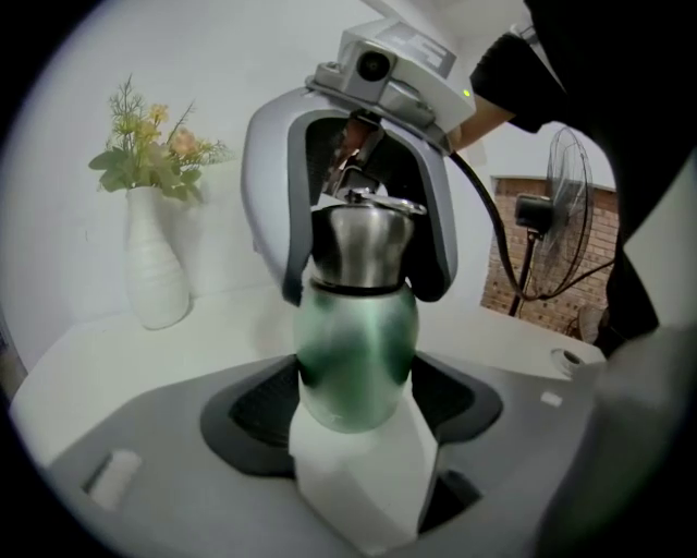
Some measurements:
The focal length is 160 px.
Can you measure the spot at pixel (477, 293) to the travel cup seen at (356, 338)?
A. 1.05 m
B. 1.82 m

B. 1.82 m

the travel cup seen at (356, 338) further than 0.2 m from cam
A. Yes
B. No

B. No

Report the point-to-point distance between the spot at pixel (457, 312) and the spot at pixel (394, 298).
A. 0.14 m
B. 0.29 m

B. 0.29 m

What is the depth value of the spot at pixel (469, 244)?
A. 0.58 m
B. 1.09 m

B. 1.09 m

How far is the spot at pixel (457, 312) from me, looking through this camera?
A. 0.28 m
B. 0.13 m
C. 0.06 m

A. 0.28 m

